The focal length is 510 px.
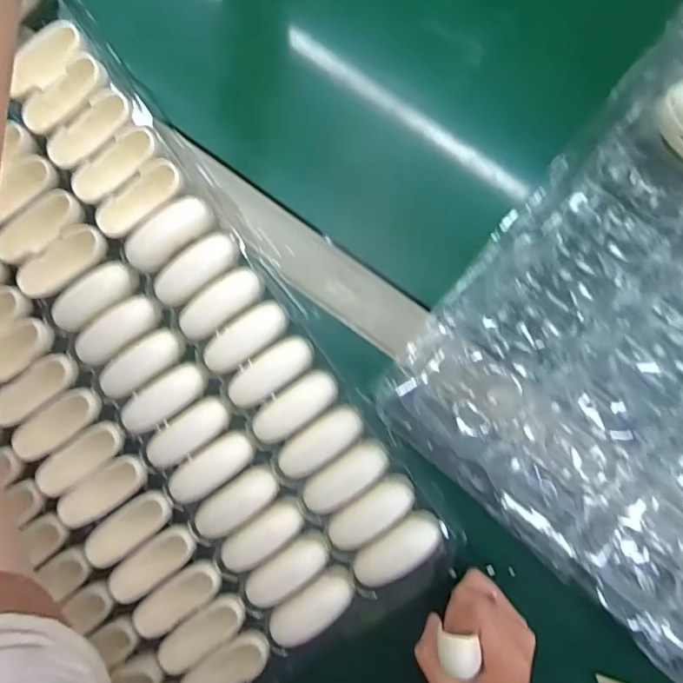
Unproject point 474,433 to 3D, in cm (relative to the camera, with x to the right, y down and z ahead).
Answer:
(9.0, 6.2, 34.3)

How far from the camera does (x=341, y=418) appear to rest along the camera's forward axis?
35.9 centimetres

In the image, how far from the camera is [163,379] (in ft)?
1.210

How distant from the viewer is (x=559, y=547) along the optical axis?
33.5 cm

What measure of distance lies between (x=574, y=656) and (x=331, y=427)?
243 mm

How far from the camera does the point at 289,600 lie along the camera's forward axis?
1.218 ft

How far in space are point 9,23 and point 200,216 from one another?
160 millimetres

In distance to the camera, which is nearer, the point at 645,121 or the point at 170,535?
the point at 645,121

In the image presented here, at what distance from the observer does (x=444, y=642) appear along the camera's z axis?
304 mm

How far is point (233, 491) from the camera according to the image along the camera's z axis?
37.1 cm

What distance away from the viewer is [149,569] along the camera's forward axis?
0.373 meters

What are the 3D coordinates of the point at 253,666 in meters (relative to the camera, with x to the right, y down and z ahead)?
(-0.063, 0.232, 0.361)

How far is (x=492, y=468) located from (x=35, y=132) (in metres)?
0.409

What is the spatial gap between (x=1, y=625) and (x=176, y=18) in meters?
0.521

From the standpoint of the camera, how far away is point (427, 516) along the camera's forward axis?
0.358 metres

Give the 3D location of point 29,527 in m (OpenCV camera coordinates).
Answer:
(-0.233, 0.139, 0.378)

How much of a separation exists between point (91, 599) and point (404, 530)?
23.7 cm

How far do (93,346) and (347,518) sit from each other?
0.224 meters

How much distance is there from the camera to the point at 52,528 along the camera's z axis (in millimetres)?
383
